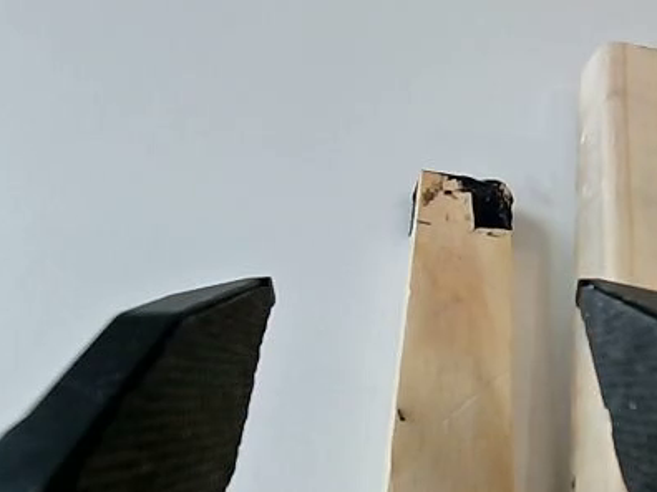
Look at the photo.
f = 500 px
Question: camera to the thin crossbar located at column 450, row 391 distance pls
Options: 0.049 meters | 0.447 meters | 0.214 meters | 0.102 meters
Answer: 0.102 meters

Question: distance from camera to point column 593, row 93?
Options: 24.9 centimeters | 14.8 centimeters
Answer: 14.8 centimeters

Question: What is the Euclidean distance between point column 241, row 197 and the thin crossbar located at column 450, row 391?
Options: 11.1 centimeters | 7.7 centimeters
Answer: 7.7 centimeters

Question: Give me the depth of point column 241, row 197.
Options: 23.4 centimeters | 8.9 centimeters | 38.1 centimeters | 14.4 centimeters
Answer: 14.4 centimeters

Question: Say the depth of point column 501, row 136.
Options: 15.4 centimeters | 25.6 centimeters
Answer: 15.4 centimeters

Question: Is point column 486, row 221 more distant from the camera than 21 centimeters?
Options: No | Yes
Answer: No

